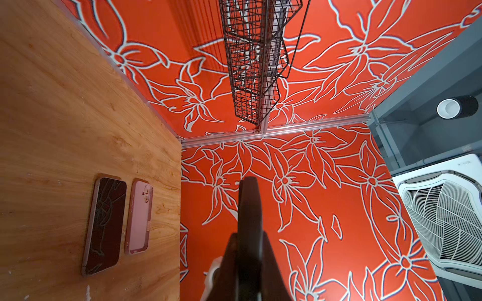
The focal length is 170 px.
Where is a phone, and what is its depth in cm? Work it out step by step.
Location: (104, 231)
Edge pixels: (88, 225), (122, 230)
Span in the image = sqrt((122 - 88)**2 + (230 - 225)**2) = 34 px
Actual span ~ 6.5 cm
Distance = focal length * actual span / span in the image = 170 * 6.5 / 34 = 32.5 cm
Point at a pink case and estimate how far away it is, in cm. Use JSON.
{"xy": [141, 193], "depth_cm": 42.2}
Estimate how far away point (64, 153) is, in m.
0.259
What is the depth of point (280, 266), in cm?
66.0
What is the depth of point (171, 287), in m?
0.525
